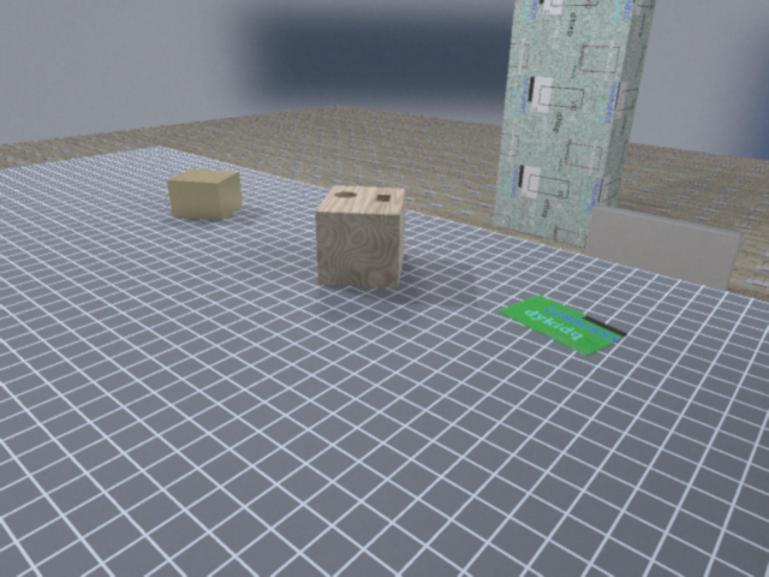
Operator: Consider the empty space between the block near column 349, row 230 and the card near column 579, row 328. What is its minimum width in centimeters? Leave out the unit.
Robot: 9
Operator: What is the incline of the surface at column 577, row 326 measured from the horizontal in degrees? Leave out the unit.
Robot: 0
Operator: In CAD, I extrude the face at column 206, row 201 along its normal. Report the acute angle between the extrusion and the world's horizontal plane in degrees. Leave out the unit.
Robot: 0
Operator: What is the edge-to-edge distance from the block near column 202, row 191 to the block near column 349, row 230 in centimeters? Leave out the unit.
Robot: 17
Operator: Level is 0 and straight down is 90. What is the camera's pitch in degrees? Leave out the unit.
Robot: 25
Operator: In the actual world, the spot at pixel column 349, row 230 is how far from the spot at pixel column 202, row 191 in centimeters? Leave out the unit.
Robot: 26
